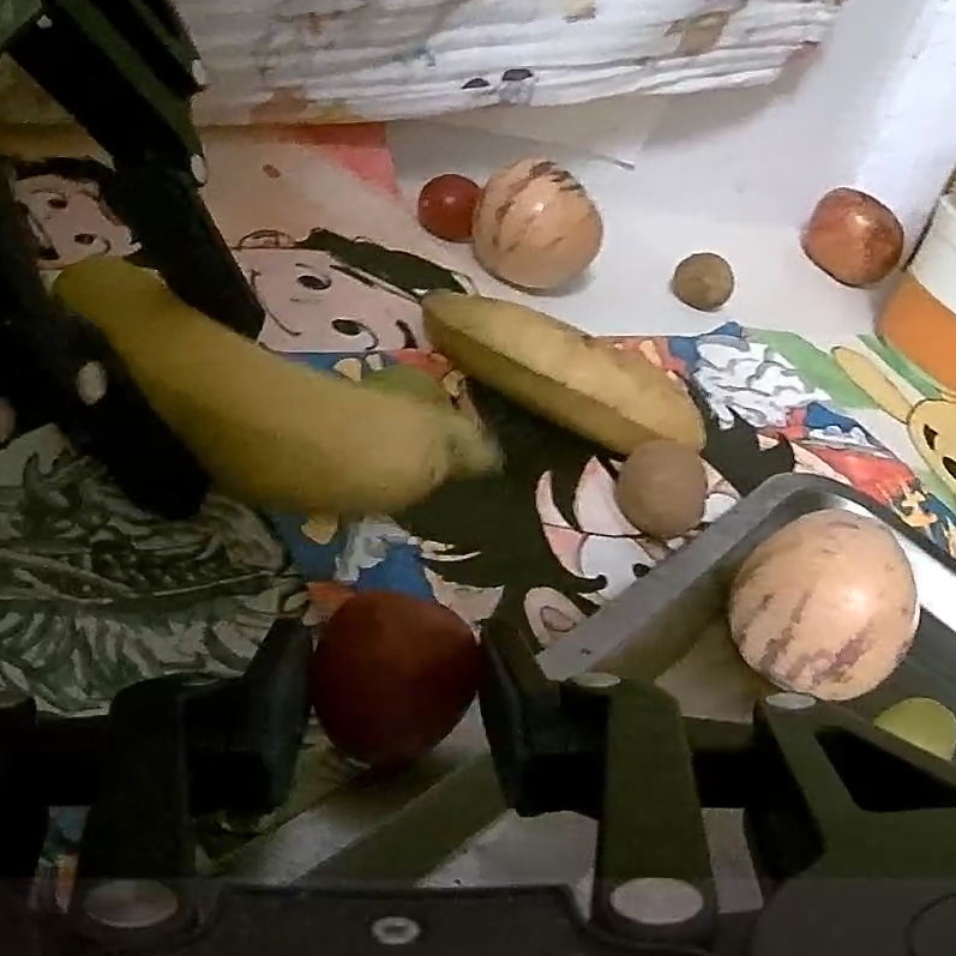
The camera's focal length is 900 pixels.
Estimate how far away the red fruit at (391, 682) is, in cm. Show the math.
Physical span ≈ 3.0 cm
Opposite edges: (365, 766), (418, 600)
Span in the image = √((418 − 365)² + (766 − 600)²) = 174 px
Depth = focal length × physical span / span in the image = 900 × 3.0 / 174 = 15.5 cm
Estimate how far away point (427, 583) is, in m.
0.220
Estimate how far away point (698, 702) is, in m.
0.214
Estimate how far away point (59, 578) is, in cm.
18.3
